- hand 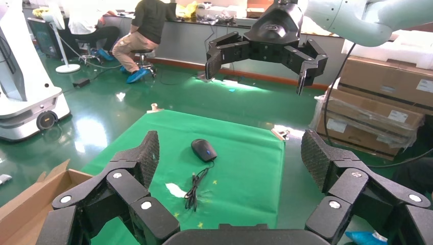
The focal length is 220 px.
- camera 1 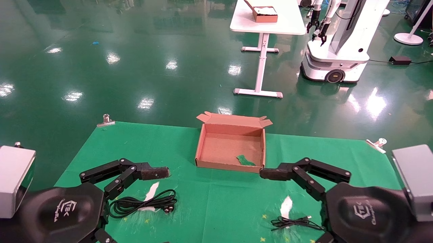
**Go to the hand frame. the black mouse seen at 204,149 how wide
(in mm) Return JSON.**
{"answer_mm": 66}

